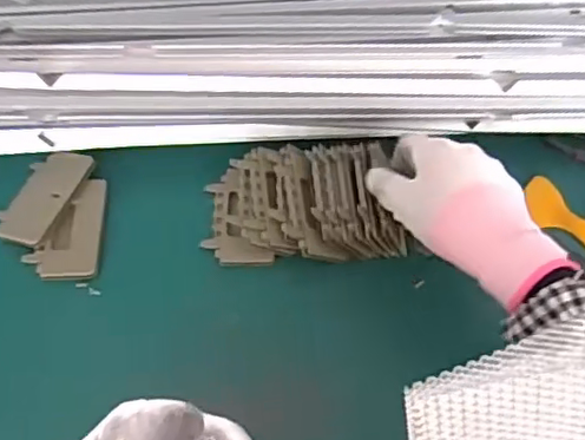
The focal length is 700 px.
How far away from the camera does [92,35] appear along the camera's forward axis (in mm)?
552

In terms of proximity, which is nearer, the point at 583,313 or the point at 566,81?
the point at 583,313

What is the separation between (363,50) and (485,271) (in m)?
0.223

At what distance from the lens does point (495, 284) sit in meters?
0.415

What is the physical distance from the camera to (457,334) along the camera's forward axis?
51.6cm

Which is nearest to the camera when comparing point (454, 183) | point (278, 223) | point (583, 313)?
point (583, 313)

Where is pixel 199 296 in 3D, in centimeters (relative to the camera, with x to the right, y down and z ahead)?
(-6.9, 5.7, 52.3)

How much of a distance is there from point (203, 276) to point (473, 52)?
272 millimetres

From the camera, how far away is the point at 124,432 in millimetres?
271

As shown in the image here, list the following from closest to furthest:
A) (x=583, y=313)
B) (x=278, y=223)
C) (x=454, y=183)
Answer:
(x=583, y=313) < (x=454, y=183) < (x=278, y=223)

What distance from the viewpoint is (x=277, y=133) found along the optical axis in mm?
562

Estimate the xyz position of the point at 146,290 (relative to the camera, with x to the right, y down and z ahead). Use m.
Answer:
(-0.109, 0.053, 0.525)

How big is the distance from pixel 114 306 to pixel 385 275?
0.204m

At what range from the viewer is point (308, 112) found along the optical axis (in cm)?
55.7

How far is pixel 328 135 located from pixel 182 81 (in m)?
0.122

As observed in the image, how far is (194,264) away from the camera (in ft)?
1.744

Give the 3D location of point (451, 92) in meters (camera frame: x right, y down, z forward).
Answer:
(0.124, -0.100, 0.540)

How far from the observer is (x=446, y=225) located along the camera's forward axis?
0.440m

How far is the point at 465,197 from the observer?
44.3 cm

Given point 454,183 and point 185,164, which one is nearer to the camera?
point 454,183

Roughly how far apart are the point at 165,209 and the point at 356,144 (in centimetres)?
15.9

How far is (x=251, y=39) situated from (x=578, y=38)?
26.2 cm
